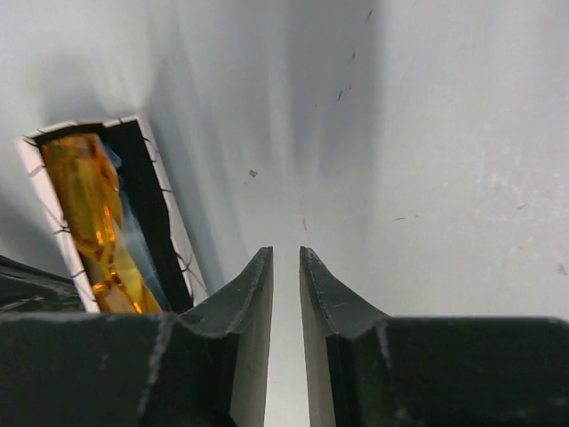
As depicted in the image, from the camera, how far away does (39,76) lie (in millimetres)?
197

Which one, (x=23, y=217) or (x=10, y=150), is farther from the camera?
(x=23, y=217)

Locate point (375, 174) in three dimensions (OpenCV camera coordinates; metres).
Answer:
(0.039, -0.018, 0.156)

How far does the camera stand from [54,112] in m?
0.20

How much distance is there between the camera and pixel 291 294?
0.641 feet

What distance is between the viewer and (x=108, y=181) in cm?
18.2

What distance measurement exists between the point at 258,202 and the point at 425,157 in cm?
8.3

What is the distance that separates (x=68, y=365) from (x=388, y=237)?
0.489 feet

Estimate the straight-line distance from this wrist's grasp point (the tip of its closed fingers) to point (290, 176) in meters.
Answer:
0.04

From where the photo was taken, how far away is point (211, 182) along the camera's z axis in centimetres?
18.6

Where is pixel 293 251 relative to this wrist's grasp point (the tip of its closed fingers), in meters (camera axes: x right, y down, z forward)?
(0.004, 0.002, 0.035)

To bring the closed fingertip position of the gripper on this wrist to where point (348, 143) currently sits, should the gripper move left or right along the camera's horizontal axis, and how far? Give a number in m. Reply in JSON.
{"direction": "right", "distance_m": 0.028}

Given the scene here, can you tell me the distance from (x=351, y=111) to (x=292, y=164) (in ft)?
0.12

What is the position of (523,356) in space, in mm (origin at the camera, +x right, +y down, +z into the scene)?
(22, 13, 32)

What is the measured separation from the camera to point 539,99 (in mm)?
126

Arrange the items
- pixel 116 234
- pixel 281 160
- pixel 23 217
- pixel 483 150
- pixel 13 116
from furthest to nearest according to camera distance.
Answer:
pixel 23 217, pixel 13 116, pixel 116 234, pixel 281 160, pixel 483 150

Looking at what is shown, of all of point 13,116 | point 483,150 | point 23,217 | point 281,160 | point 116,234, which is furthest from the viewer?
point 23,217

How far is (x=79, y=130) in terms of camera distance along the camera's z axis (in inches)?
6.92

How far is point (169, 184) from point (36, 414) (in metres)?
0.17

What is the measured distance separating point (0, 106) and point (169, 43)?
0.13m

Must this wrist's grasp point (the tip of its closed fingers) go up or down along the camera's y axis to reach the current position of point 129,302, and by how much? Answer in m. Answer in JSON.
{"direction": "down", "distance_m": 0.033}

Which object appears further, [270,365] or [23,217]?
[23,217]

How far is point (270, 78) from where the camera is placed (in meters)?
0.15

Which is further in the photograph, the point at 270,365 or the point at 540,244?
the point at 270,365

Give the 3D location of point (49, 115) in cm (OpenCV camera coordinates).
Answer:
(-14.3, -6.0, 20.5)

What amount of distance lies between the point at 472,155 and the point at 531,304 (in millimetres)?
75

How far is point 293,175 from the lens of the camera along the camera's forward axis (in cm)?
16.8
